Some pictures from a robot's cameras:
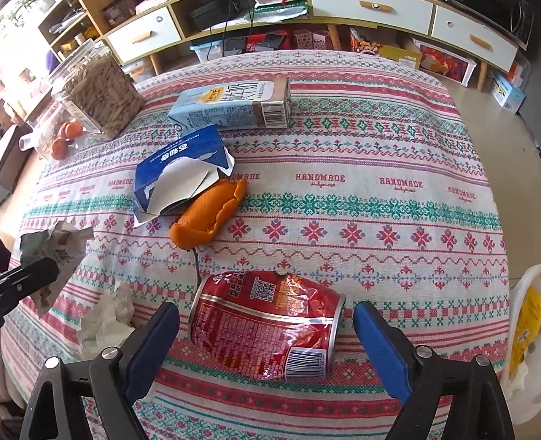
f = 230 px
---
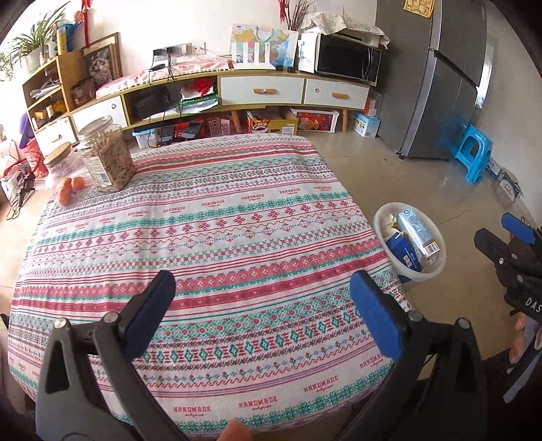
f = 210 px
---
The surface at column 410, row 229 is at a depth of 13 inches.
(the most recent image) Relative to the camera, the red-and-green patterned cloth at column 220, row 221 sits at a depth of 13 inches.
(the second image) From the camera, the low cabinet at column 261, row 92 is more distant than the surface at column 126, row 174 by 25 inches.
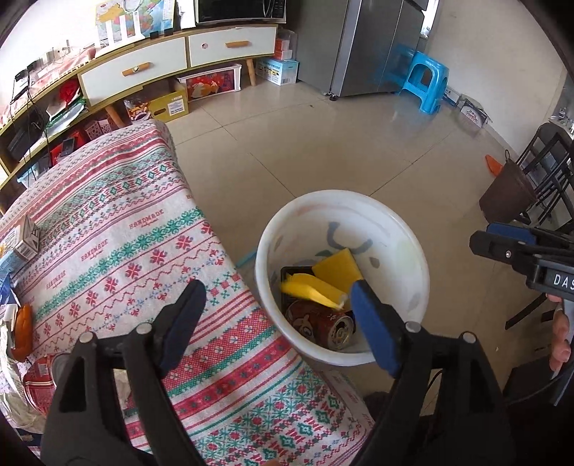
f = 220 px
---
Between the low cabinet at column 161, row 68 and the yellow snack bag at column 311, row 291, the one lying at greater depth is the low cabinet.
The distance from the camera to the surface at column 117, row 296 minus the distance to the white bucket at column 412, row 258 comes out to -3 inches.
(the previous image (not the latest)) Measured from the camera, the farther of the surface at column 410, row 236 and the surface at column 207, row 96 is the surface at column 207, row 96.
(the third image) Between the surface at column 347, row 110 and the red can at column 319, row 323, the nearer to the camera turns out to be the red can at column 319, row 323.
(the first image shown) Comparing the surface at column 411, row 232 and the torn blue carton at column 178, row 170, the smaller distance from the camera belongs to the surface at column 411, row 232.
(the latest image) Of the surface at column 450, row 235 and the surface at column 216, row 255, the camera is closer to the surface at column 216, row 255.
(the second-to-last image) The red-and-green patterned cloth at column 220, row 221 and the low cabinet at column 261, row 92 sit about 38 inches from each other.
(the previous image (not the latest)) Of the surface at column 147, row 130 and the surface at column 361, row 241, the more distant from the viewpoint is the surface at column 147, row 130.
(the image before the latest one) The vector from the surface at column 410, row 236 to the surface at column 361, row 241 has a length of 5 inches.
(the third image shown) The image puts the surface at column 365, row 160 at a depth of 31 inches.
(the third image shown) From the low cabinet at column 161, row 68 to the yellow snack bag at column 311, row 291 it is 41 inches.
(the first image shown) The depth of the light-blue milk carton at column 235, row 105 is 8 inches.
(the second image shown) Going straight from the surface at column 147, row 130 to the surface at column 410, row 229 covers 50 inches.
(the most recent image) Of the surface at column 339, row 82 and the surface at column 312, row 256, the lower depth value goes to the surface at column 312, row 256.
